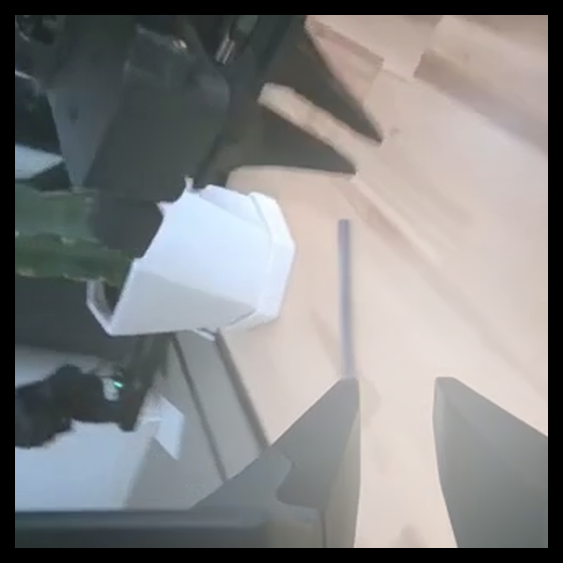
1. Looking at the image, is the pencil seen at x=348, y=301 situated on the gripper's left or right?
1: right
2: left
2
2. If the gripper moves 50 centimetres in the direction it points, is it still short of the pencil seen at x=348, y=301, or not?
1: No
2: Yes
1
